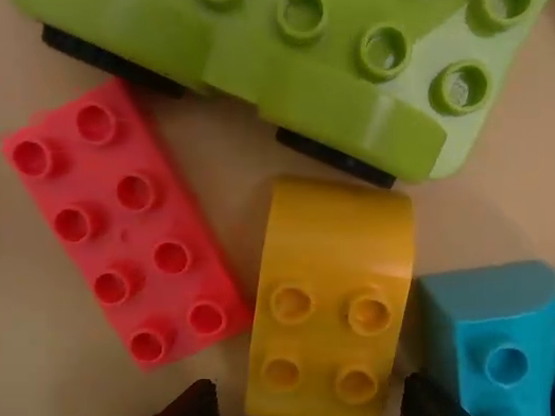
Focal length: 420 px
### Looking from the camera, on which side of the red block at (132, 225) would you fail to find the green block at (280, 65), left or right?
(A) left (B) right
(A)

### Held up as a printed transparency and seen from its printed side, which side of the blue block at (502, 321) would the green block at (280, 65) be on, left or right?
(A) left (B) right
(A)

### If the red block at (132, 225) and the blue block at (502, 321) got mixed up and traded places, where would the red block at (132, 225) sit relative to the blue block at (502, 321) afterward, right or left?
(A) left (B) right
(B)

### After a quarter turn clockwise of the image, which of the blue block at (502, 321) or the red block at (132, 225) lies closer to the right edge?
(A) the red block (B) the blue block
(A)

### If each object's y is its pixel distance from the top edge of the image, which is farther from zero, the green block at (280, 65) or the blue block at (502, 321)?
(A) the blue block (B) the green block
(A)

